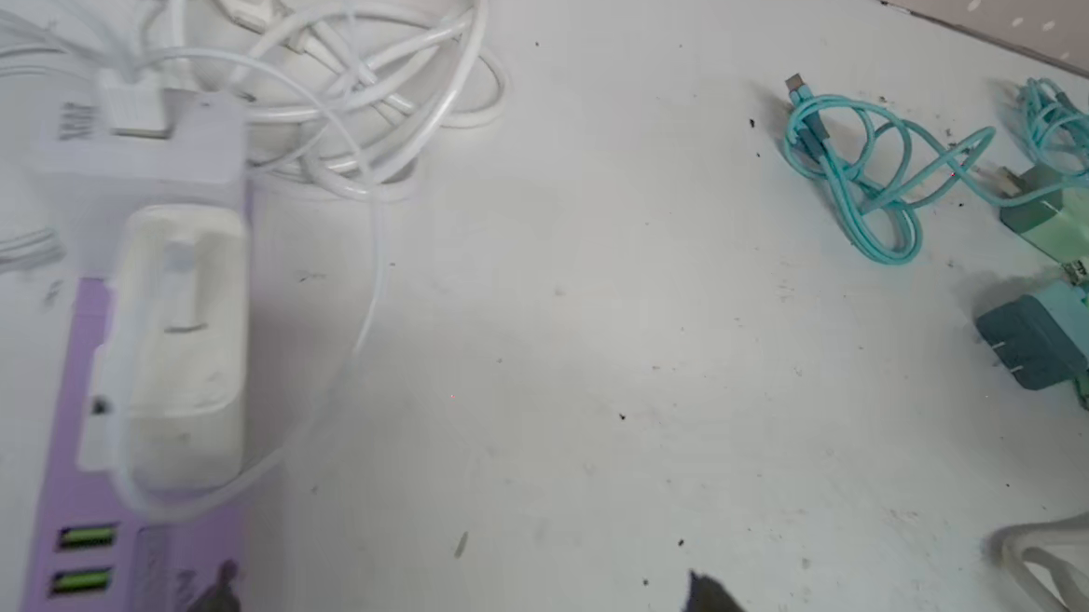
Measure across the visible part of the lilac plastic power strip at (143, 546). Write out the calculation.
Actual size ≈ 4.9 cm
Edges: (33, 527), (235, 563)
Apparent size = √((235 - 33)² + (563 - 527)²) = 205 px
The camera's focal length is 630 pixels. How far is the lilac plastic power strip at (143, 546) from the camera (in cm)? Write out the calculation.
Depth = focal length · actual size / apparent size = 630 · 4.9 / 205 = 15.1 cm
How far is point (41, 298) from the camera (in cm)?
21.1
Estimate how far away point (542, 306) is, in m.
0.267
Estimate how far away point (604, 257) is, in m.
0.290
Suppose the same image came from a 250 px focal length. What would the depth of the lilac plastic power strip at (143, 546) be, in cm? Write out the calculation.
Depth = focal length · actual size / apparent size = 250 · 4.9 / 205 = 6.0 cm
